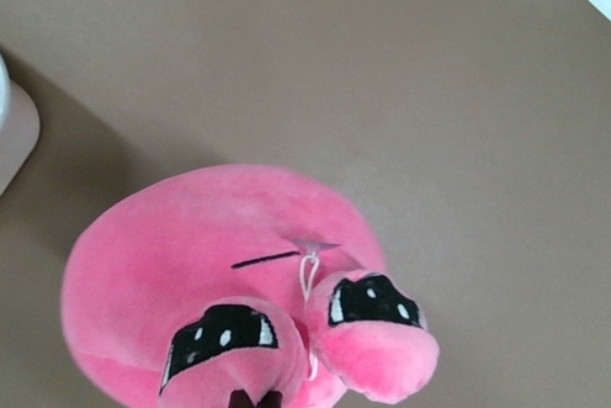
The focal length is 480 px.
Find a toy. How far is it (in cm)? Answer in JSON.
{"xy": [226, 279], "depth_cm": 22.0}
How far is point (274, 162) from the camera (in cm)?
51.5
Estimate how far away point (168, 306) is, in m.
0.221
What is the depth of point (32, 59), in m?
0.496
